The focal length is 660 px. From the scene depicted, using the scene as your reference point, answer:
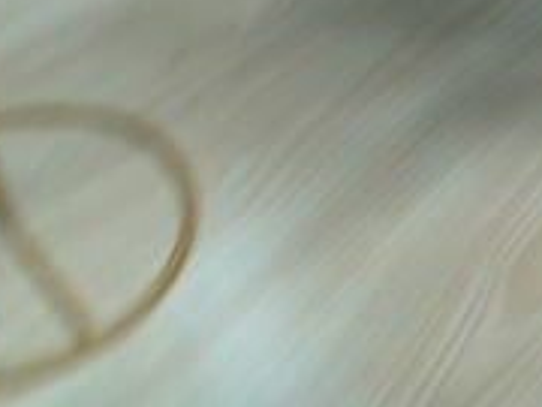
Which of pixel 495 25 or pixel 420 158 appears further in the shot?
pixel 495 25

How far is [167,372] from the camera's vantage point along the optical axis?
225 mm

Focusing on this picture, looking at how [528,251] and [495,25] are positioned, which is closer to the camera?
[528,251]

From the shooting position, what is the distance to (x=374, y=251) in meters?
0.26

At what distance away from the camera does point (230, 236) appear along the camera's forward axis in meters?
0.27

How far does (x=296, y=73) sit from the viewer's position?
35.7cm

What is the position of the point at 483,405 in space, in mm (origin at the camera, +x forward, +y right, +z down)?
(215, 67, 64)

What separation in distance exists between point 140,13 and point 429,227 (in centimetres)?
23.9

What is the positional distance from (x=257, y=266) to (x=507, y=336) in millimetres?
93

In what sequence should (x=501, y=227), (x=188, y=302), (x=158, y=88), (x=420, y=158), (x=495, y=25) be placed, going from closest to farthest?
(x=188, y=302)
(x=501, y=227)
(x=420, y=158)
(x=158, y=88)
(x=495, y=25)

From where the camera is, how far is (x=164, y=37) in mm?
385

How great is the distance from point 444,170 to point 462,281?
2.52 inches

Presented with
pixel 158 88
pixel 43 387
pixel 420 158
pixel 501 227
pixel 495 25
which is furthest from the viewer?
pixel 495 25

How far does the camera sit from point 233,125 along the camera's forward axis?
0.32 meters

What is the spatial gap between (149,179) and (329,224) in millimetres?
85

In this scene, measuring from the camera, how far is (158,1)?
0.42 metres

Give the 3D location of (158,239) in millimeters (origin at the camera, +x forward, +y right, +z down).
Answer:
(269, -47, 15)

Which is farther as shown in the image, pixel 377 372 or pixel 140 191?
pixel 140 191

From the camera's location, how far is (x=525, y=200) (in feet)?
0.93

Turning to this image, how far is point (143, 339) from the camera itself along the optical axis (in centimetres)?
23.4

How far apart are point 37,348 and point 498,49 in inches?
11.26

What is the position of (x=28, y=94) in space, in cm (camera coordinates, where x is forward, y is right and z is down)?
(34.6, -13.3, -5.9)

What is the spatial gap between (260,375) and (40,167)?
152 mm
